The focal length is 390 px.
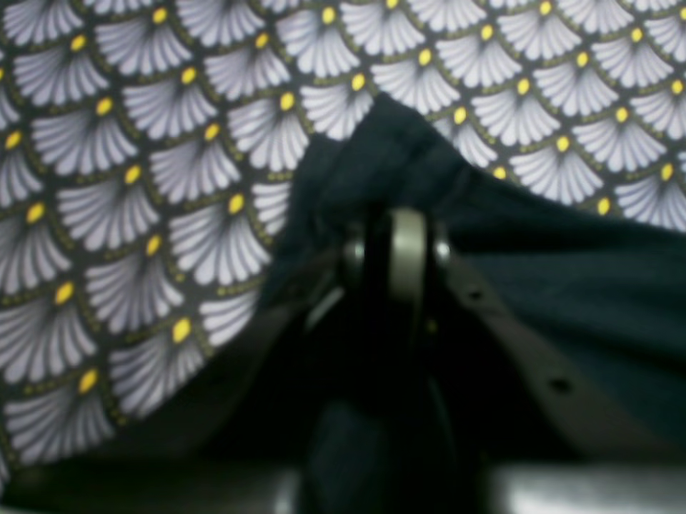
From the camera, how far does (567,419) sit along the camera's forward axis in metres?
0.053

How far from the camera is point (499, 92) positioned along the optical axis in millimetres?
174

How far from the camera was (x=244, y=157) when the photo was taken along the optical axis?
0.173 meters

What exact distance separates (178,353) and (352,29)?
6.28 inches

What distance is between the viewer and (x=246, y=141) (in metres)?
0.174

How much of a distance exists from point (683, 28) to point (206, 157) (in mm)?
234

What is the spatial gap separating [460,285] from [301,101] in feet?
0.403

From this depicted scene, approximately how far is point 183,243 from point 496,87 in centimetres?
15.5

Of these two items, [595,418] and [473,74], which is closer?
[595,418]

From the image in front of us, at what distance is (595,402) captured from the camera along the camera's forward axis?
2.23 inches

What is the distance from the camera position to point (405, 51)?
0.588 feet

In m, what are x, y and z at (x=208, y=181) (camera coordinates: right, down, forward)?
(-0.056, -0.032, 0.172)

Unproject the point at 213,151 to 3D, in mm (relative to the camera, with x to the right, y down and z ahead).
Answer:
(-55, -45, 174)

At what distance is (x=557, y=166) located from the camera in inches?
6.45

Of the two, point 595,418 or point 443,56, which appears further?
point 443,56

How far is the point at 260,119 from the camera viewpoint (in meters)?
0.175
